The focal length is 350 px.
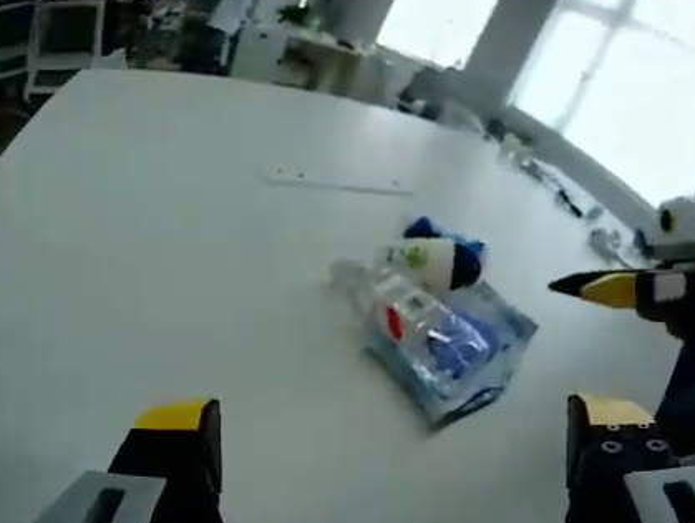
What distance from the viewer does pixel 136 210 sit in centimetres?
35.3

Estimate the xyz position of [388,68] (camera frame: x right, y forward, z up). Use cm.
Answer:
(36.2, 298.3, 182.6)

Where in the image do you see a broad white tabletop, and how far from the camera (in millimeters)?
(148,243), 324 millimeters

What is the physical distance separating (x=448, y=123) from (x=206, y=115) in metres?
1.821

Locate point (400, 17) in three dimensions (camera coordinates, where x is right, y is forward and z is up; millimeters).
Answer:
(577, 3506, 2957)

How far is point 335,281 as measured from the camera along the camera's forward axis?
1.242ft

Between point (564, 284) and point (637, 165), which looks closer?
point (564, 284)

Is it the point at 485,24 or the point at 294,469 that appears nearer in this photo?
the point at 294,469

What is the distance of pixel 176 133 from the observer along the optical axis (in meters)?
0.522

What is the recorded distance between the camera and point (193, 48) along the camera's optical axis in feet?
6.926

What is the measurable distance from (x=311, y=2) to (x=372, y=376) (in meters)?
6.042

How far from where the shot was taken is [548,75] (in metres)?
2.198

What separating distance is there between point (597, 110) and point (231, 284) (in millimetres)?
2726

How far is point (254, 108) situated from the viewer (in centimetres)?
72.6

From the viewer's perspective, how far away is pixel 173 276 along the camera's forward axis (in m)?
0.305

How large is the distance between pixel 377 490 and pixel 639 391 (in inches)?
19.08

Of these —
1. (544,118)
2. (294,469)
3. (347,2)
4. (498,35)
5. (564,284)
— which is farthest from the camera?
(347,2)

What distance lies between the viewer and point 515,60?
2.417 metres
